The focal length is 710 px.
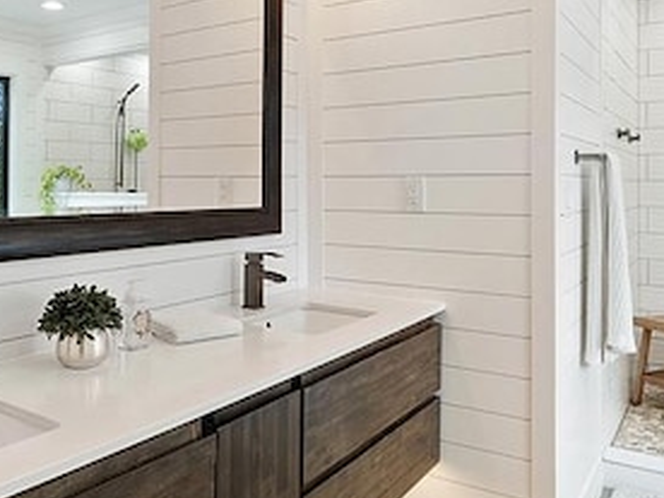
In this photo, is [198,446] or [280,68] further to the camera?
[280,68]

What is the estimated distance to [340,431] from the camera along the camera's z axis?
1.88 m

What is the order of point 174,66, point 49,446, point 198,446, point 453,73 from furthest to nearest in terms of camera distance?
point 453,73
point 174,66
point 198,446
point 49,446

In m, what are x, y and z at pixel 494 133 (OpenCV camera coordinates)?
(0.51, -0.38, 2.40)

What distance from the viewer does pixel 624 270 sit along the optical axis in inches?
112

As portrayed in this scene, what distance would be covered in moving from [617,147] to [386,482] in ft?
8.06

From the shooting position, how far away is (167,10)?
2003 mm

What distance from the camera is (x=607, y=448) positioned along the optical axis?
3403 millimetres

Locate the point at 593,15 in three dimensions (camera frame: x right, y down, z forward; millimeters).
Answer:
(1011, -935, 2958)

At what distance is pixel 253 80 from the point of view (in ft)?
7.86

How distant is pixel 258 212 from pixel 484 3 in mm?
1012

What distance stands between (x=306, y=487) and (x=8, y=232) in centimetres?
93

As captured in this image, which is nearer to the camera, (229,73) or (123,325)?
(123,325)

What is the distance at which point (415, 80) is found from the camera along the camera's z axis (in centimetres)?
252

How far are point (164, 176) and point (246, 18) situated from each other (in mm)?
680

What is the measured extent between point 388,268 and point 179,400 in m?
1.38

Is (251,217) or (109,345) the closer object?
(109,345)

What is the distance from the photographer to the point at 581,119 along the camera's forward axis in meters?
2.75

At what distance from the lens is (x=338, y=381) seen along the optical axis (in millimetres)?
1853

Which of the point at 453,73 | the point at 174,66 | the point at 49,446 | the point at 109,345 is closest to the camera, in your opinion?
the point at 49,446

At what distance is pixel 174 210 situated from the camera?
2.07 meters

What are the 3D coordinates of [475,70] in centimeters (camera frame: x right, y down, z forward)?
(46, -59, 241)

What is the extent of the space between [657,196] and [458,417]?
8.14 ft
